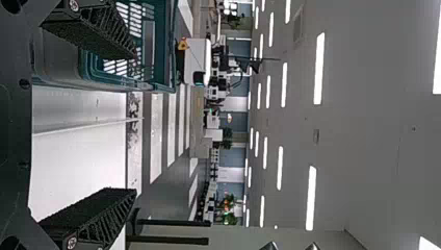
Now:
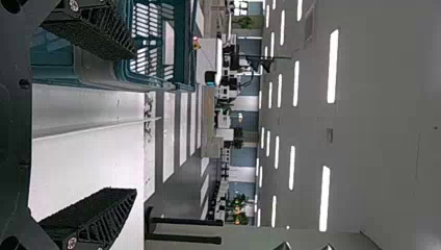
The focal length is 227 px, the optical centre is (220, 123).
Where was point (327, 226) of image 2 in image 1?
[313, 225]
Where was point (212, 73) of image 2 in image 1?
[201, 73]
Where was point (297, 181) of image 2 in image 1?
[285, 181]
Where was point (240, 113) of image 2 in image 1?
[229, 113]
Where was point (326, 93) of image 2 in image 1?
[312, 94]
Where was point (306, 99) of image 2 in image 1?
[293, 100]
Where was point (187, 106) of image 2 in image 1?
[175, 107]
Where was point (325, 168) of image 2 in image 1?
[311, 168]
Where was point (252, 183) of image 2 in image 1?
[241, 184]
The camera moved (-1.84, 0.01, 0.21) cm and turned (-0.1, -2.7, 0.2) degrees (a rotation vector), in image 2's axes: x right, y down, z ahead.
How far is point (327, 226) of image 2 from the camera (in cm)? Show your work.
Same point in image 1: (313, 225)
Lens distortion: small
With the camera's turn undone = (313, 225) rotated by (0.1, 2.7, -0.2) degrees = (326, 226)
Shift in x = 326 − 327 = -1 px, too small to triangulate
Depth by eye ≈ 395.1 cm
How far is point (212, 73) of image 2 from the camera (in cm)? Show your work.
Same point in image 1: (201, 73)
Lens distortion: small
With the camera's turn undone = (201, 73) rotated by (0.1, 2.7, -0.2) degrees = (212, 73)
Shift in x = 212 − 212 = 0 px, too small to triangulate
Depth by eye ≈ 362.4 cm
